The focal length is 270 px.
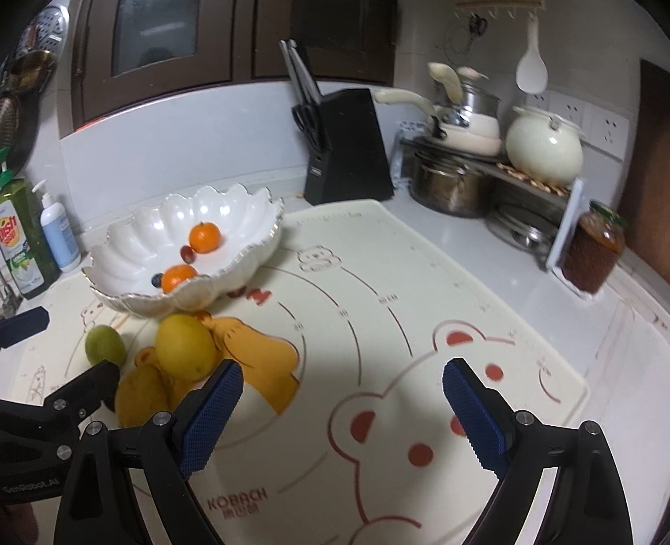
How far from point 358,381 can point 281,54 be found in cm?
61.5

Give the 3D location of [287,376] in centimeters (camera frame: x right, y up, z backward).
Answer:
(-4.0, -8.8, -21.8)

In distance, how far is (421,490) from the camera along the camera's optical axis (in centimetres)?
13.5

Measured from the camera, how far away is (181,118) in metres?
0.382

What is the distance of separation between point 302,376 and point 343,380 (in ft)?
0.114

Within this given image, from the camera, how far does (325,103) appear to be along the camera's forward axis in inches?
14.97

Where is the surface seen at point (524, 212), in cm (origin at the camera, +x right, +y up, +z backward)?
(37.1, 12.4, -43.5)

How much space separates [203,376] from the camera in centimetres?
19.5

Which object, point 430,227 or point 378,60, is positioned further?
point 378,60

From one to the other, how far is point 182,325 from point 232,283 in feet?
0.243

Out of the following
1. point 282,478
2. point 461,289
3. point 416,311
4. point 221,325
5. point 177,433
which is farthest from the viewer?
point 461,289

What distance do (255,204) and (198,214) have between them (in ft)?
0.343

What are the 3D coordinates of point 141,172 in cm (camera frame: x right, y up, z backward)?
(-36.7, 19.4, -39.4)

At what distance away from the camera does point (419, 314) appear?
0.282m

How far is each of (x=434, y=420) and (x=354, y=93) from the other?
47.4cm

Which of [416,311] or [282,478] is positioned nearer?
[282,478]

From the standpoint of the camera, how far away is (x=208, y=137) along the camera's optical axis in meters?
0.428

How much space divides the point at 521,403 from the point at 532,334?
0.103 meters

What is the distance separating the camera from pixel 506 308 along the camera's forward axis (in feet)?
0.939

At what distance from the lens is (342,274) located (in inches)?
13.30

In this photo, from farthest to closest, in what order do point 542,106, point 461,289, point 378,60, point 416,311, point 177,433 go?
1. point 378,60
2. point 542,106
3. point 461,289
4. point 416,311
5. point 177,433

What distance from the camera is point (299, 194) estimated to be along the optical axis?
56.4 centimetres

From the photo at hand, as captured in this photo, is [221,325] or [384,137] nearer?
[221,325]
